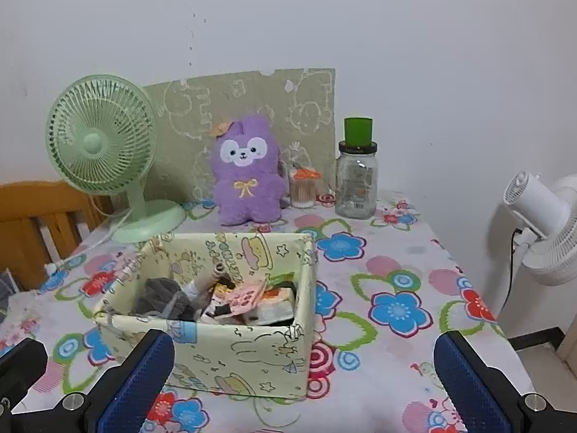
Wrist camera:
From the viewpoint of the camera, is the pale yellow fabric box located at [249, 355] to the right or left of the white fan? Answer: left
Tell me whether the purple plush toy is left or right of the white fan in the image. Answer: left
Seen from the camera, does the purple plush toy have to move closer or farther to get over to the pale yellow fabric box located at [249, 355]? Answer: closer
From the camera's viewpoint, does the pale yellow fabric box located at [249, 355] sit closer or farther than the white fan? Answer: closer
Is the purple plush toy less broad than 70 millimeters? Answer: Nope.
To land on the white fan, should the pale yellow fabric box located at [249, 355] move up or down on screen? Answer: up
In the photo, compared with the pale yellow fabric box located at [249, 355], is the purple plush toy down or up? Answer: up
